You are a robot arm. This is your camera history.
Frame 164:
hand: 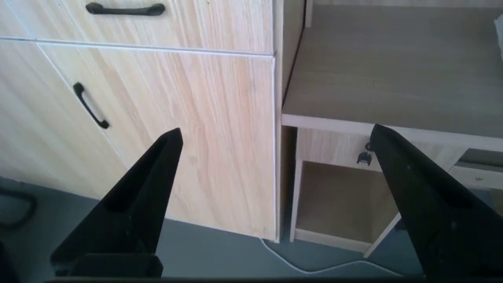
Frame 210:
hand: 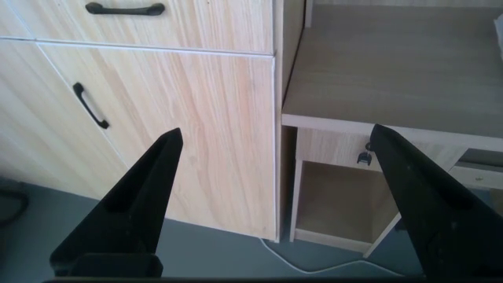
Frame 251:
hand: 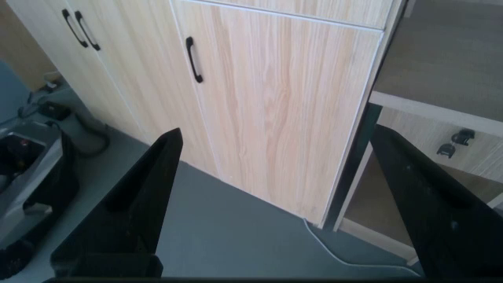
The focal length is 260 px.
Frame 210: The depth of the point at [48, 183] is 110cm.
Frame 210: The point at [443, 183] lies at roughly 9cm from the camera.
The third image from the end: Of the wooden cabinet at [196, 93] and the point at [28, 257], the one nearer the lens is the wooden cabinet at [196, 93].
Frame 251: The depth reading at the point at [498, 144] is 43cm.
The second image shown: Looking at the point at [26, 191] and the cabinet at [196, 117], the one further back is the point at [26, 191].
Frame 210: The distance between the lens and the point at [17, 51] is 49cm.
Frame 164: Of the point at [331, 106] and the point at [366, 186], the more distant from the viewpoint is the point at [366, 186].
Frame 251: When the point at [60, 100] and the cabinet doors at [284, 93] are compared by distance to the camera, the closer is the cabinet doors at [284, 93].
